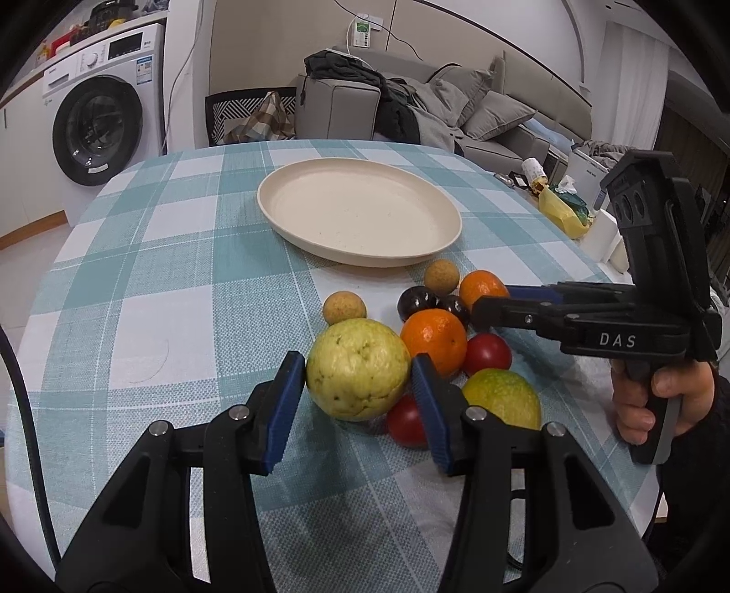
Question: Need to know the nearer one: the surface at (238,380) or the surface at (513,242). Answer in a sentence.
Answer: Between the surface at (238,380) and the surface at (513,242), the one more in the foreground is the surface at (238,380).

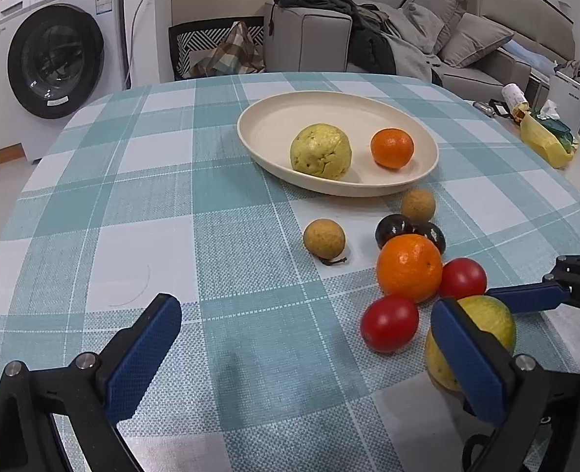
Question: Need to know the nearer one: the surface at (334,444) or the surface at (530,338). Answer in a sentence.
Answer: Between the surface at (334,444) and the surface at (530,338), the one more in the foreground is the surface at (334,444).

